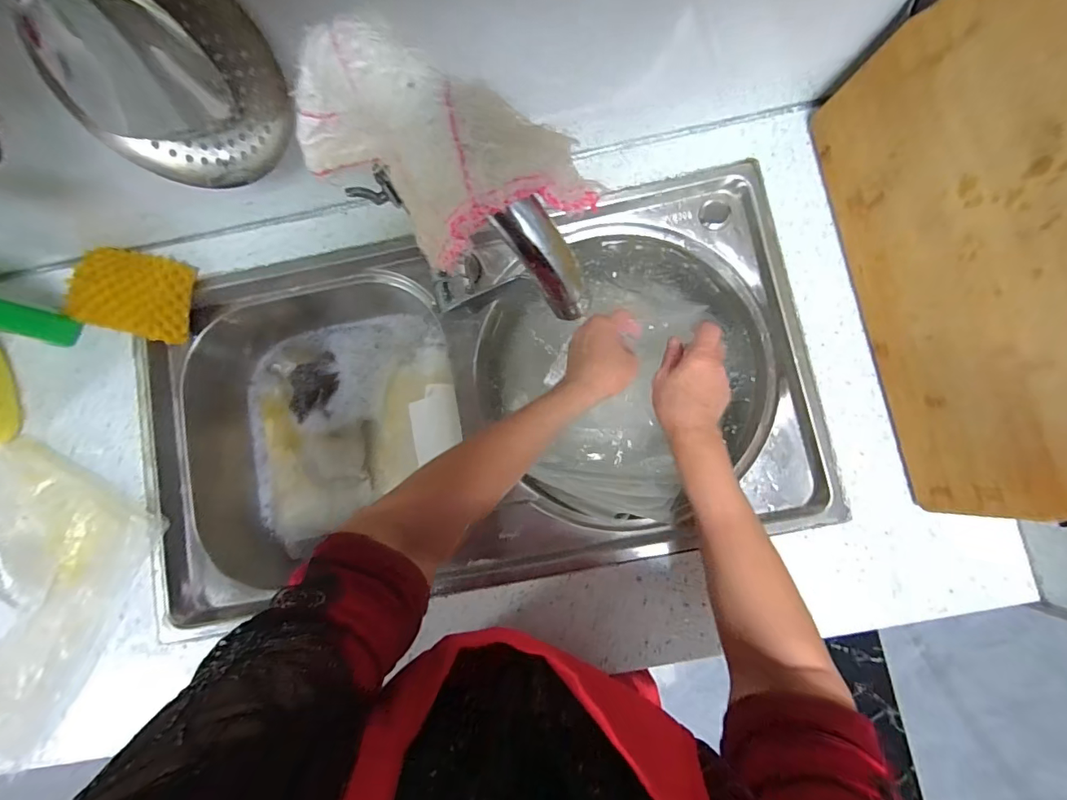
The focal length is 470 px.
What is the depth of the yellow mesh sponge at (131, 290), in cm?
52.6
